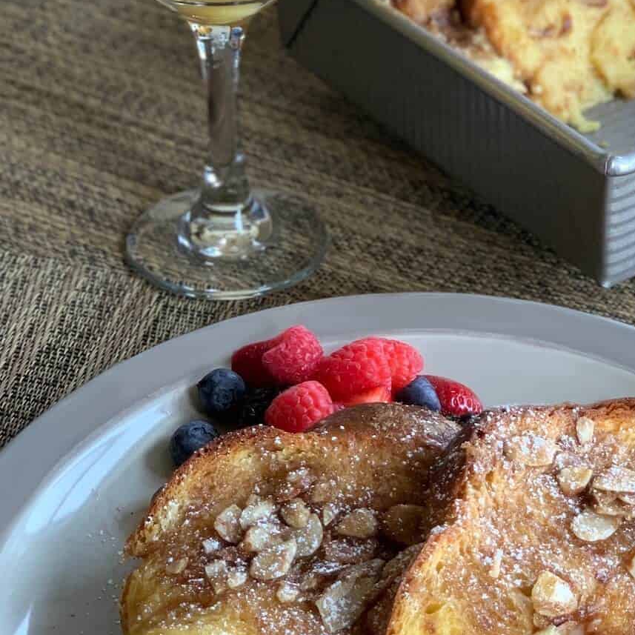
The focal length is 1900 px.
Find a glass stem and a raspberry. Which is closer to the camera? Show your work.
Glass stem: pixel (222, 118), depth ≈ 65.9 cm
Raspberry: pixel (356, 368), depth ≈ 56.1 cm
Compare the depths: 56.1 < 65.9
Closer to the camera: raspberry
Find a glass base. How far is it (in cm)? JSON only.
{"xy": [227, 245], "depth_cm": 67.1}
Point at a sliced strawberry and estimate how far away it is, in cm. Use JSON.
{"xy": [454, 396], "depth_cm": 56.4}
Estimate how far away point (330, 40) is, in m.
0.727
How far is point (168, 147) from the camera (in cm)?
73.0
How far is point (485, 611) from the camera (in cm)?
47.5
